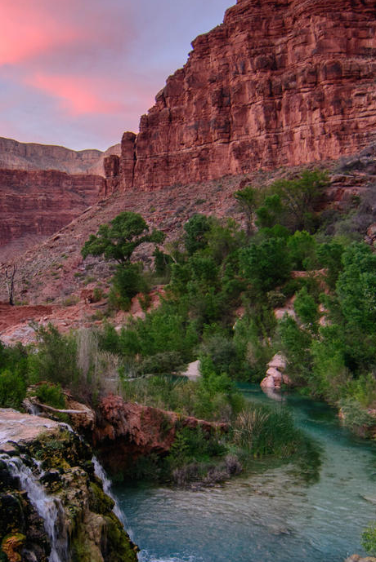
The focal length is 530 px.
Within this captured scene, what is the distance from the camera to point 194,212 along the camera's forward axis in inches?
2303

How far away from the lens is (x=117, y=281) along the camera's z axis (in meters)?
36.7

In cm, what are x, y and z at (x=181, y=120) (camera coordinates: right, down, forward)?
(-136, -2165, 7459)

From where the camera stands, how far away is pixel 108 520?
7.38 meters

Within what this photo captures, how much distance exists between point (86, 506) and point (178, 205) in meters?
57.9

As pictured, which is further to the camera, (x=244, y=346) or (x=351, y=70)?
(x=351, y=70)

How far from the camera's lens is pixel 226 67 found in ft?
233

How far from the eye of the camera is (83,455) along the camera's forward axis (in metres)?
8.62

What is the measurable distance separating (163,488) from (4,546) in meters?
6.91

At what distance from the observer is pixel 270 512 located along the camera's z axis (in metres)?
10.5

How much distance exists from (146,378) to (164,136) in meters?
62.0

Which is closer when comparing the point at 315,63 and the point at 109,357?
the point at 109,357

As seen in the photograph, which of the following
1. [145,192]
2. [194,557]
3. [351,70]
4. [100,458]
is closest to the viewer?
[194,557]

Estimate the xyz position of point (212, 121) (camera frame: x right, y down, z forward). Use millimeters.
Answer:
(2592, -19771, 69515)

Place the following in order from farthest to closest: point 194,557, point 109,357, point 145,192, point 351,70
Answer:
1. point 145,192
2. point 351,70
3. point 109,357
4. point 194,557

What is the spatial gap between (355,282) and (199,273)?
48.4 feet

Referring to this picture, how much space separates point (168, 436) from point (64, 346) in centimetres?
358

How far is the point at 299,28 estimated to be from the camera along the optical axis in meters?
65.8

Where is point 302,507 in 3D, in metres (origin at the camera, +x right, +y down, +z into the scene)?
(2.20, 4.50, 10.67)

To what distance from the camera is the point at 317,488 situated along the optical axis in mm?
11664

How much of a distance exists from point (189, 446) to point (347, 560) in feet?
17.4

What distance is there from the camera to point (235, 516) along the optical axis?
10442 mm

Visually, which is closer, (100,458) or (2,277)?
(100,458)
